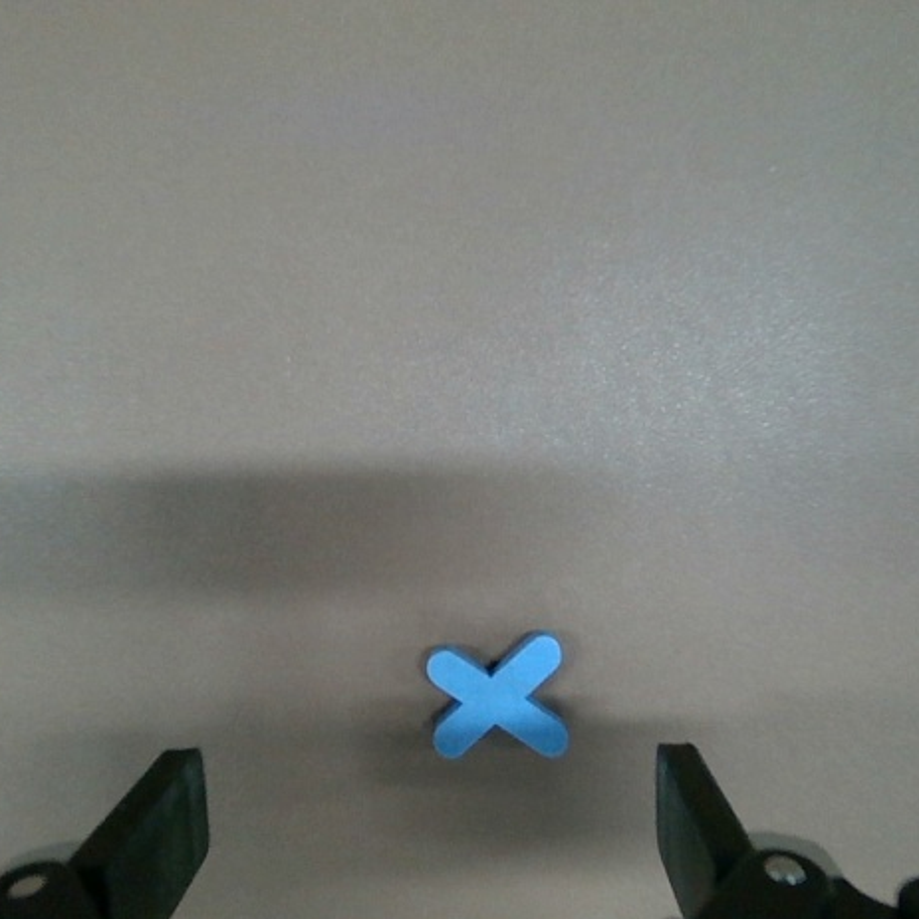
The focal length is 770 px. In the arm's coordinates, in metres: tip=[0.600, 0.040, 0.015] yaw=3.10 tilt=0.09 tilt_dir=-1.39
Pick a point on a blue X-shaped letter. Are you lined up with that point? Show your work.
Blue X-shaped letter: at (493, 699)
Spot straight below the gripper: (436, 733)
Gap right in the image: about 0.014 m
Gap up in the image: about 0.009 m
Image right, in the arm's axes = (cos(yaw), sin(yaw)) = (cos(3.10), sin(3.10)) = (-0.999, 0.042)
Image up, in the arm's axes = (-sin(yaw), cos(yaw)) = (-0.042, -0.999)
Move = gap right * image right + gap up * image up = 0.014 * (-0.999, 0.042) + 0.009 * (-0.042, -0.999) = (-0.014, -0.008) m
Target = tip + move = (0.600, 0.040) + (-0.014, -0.008) = (0.586, 0.032) m
Length of the move = sqrt((-0.014)^2 + (-0.008)^2) = 0.016 m
Lined up (within 0.02 m)? 0.016 < 0.02, so yes
